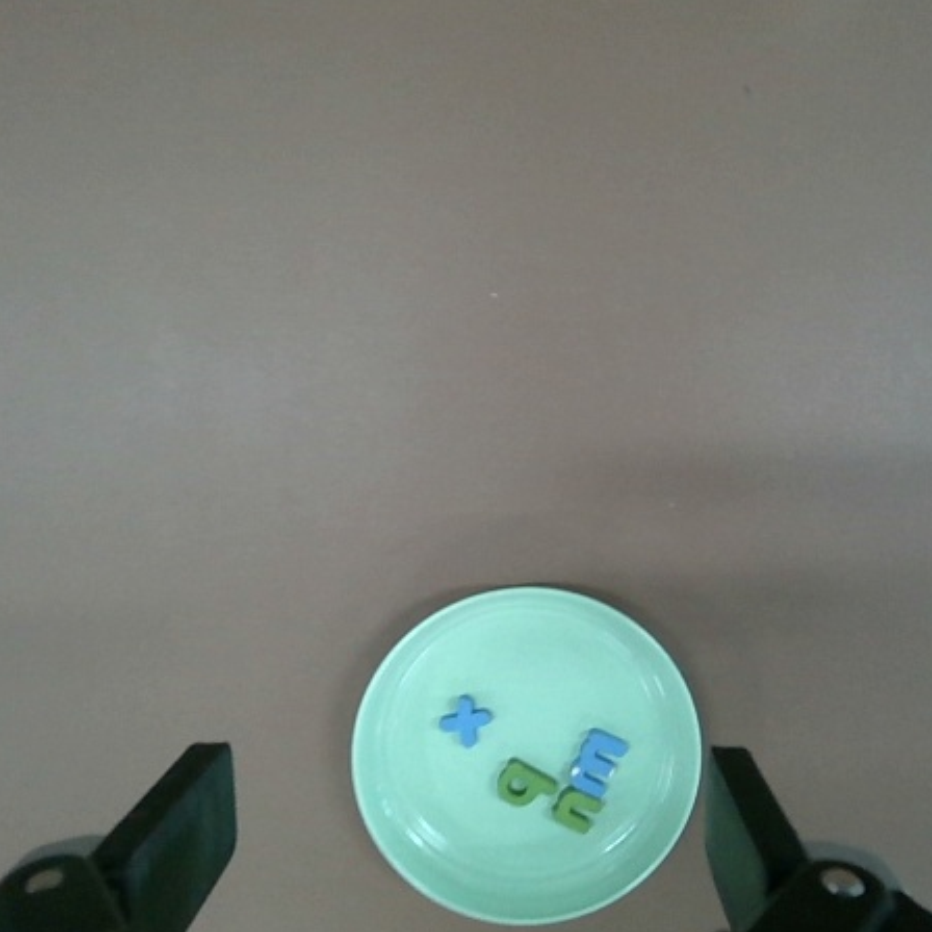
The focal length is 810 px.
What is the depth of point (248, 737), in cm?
48.1
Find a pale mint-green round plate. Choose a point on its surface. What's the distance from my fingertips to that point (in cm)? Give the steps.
Where the fingertips would meet: pixel (469, 792), depth ≈ 16.4 cm
Pale mint-green round plate: pixel (552, 664), depth ≈ 47.9 cm
Forward = object depth - fingertip depth = 47.9 - 16.4 = 31.5 cm
Right of the fingertips ≈ 2.9 cm
Down from the fingertips ≈ 4.3 cm
Distance = √(forward² + right² + down²) = √(31.5² + 2.9² + 4.3²) = 31.9 cm
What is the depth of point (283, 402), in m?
0.466
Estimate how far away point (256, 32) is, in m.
0.449
